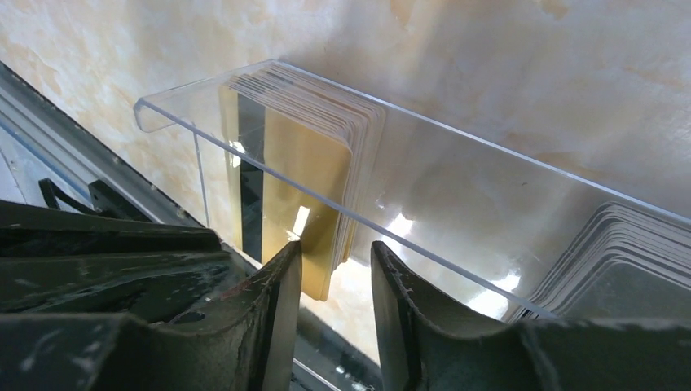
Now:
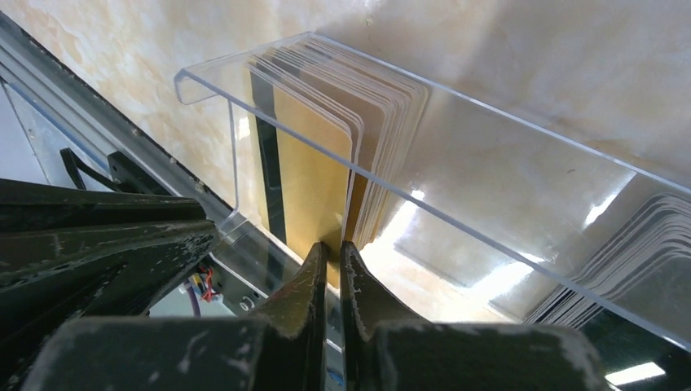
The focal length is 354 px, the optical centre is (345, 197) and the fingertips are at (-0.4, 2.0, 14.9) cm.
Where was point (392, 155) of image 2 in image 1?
[354, 175]
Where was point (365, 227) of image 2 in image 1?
[338, 247]
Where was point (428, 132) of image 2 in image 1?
[388, 151]
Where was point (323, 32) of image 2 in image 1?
[286, 58]
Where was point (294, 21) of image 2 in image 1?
[258, 49]
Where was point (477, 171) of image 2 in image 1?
[438, 188]
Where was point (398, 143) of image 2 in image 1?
[359, 163]
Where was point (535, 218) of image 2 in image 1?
[497, 233]
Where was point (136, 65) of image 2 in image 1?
[113, 95]
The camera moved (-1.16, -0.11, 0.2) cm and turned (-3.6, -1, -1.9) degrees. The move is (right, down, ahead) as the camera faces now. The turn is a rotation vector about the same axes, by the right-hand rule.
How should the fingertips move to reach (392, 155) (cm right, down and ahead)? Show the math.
Match in image 1: (354, 175)
Lens distortion: small
Corrected for the turn = (354, 175) rotated by (3.6, 1, 1.9) degrees = (361, 153)
Shift in x = 361 - 392 = -31 px
Pixels from centre = 361 - 345 = 16 px
Depth = (focal length · move right - pixels from centre · move ahead) / shift = (354 · (-1.16) - 16 · 0.2) / (-31) = (-410.64 - 3.2) / (-31) = -413.84 / (-31) = 13.3 cm
Right of the camera = (x - centre x) · depth / focal length = (392 - 345) · 13.3 / 354 = 1.8 cm
Down from the camera = (y - centre y) · depth / focal length = (155 - 197) · 13.3 / 354 = -1.6 cm
From the fingertips = (right, down, depth) - fingertips = (1.8, -1.6, 13.3) - (-0.4, 2.0, 14.9) = (2.2, -3.6, -1.6) cm
Is that point where the fingertips would close? no
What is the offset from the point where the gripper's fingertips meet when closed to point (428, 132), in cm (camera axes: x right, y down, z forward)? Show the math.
Match in image 1: (388, 151)
Lens distortion: small
Corrected for the turn = (388, 151) rotated by (3.6, 1, 1.9) degrees = (397, 130)
Shift in x = 397 - 428 = -31 px
Pixels from centre = 397 - 345 = 52 px
Depth = (focal length · move right - pixels from centre · move ahead) / shift = (354 · (-1.16) - 52 · 0.2) / (-31) = (-410.64 - 10.4) / (-31) = -421.04 / (-31) = 13.6 cm
Right of the camera = (x - centre x) · depth / focal length = (428 - 345) · 13.6 / 354 = 3.2 cm
Down from the camera = (y - centre y) · depth / focal length = (132 - 197) · 13.6 / 354 = -2.5 cm
From the fingertips = (right, down, depth) - fingertips = (3.2, -2.5, 13.6) - (-0.4, 2.0, 14.9) = (3.6, -4.5, -1.3) cm
Is that point where the fingertips would close? no
